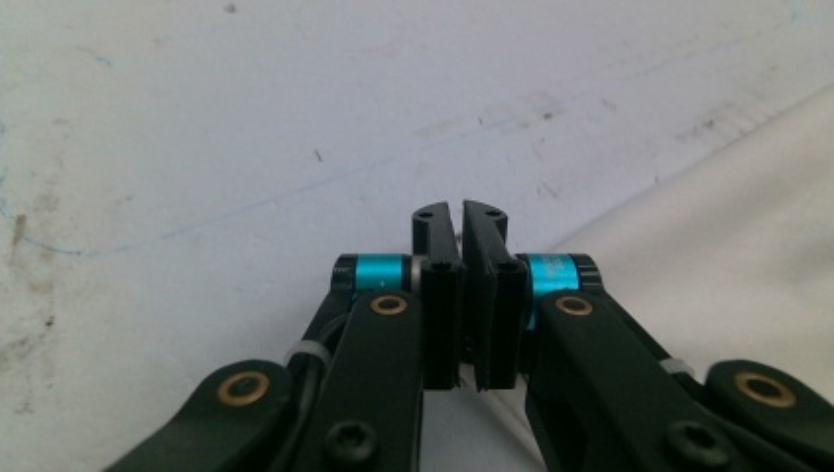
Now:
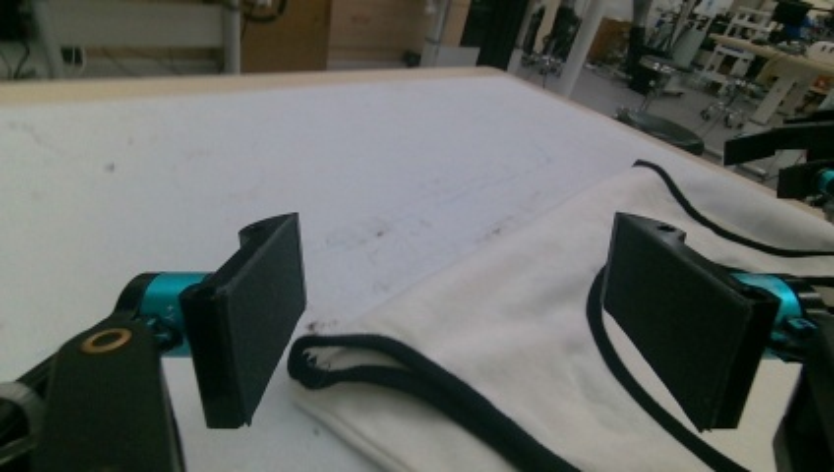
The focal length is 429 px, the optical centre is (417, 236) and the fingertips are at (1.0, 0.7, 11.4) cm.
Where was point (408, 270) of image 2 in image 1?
[584, 171]
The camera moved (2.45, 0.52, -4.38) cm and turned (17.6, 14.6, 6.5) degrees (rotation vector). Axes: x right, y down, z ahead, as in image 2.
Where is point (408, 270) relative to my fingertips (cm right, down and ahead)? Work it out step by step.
In image 1: (584, 171)
Lens distortion: small
Corrected for the turn = (584, 171) rotated by (-17.6, -14.6, -6.5) degrees = (466, 293)
Shift in x = 466 - 408 = 58 px
Pixels from centre = 466 - 417 = 49 px
Depth = (focal length * move right - pixels from centre * move ahead) / shift = (429 * 2.45 - 49 * (-4.38)) / 58 = (1051.05 - (-214.62)) / 58 = 1265.67 / 58 = 21.8 cm
Right of the camera = (x - centre x) * depth / focal length = (408 - 417) * 21.8 / 429 = -0.5 cm
Down from the camera = (y - centre y) * depth / focal length = (270 - 236) * 21.8 / 429 = 1.7 cm
From the fingertips = (right, down, depth) - fingertips = (-0.5, 1.7, 21.8) - (1.0, 0.7, 11.4) = (-1.5, 1.0, 10.4) cm
Would the fingertips close on that exact spot? no
